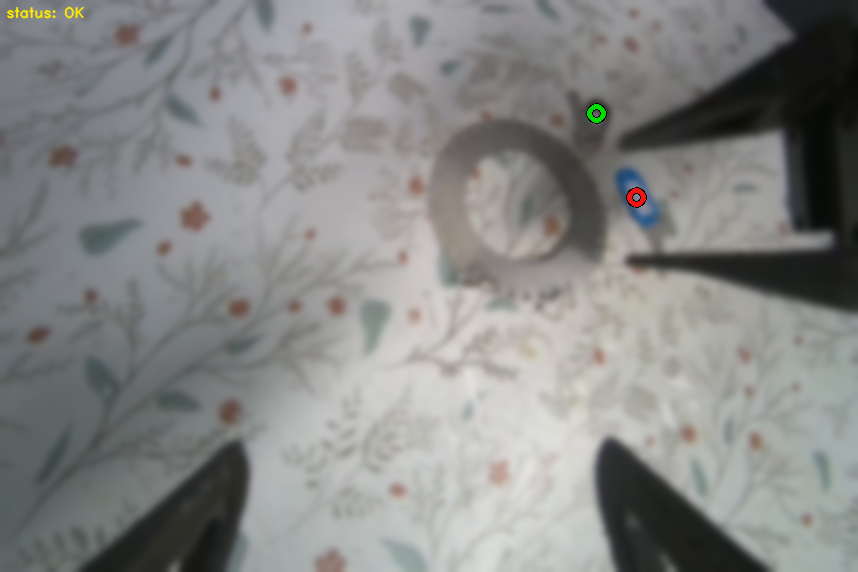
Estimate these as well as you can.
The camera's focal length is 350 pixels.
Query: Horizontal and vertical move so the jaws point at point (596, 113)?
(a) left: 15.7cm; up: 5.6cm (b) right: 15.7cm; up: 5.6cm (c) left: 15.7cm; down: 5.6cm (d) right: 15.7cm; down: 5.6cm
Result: (b) right: 15.7cm; up: 5.6cm
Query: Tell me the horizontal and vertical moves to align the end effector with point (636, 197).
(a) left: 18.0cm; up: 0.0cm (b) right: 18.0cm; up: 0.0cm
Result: (b) right: 18.0cm; up: 0.0cm
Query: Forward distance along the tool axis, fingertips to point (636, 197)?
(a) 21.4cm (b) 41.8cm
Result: (a) 21.4cm
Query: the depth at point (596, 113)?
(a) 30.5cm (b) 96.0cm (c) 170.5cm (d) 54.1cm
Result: (a) 30.5cm
